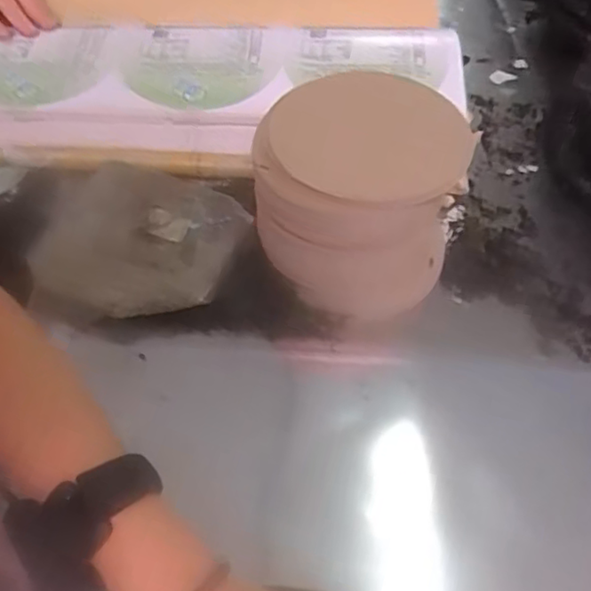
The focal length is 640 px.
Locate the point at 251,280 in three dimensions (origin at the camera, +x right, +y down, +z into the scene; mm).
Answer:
(-35, -12, 515)

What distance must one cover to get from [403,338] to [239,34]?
349 millimetres

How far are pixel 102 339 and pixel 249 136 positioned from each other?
0.731ft

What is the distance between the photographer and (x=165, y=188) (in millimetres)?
555

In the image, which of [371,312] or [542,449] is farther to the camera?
[371,312]

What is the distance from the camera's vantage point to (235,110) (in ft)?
1.887

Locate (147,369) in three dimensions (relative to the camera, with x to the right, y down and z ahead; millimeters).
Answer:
(-114, 57, 485)

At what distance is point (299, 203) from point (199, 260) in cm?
11.1

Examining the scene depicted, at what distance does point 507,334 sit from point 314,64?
0.311 meters

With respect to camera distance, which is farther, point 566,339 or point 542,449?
point 566,339

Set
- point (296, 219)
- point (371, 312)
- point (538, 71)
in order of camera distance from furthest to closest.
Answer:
point (538, 71) → point (371, 312) → point (296, 219)

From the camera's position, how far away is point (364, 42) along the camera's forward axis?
0.634 m

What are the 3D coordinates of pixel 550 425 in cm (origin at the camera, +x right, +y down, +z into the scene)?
(18.9, 9.6, 47.4)

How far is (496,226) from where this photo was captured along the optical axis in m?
0.580

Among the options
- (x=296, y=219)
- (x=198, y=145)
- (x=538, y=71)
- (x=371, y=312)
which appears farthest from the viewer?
(x=538, y=71)

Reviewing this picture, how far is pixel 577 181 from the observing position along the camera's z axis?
58.3 centimetres

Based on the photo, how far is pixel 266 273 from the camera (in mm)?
517

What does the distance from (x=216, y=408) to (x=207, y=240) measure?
0.140 metres

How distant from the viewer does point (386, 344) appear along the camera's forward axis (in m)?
0.505

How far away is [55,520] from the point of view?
12.22 inches

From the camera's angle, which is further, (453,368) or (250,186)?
(250,186)

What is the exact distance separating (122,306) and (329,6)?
1.594 feet

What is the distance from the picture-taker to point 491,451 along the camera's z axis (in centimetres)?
47.0
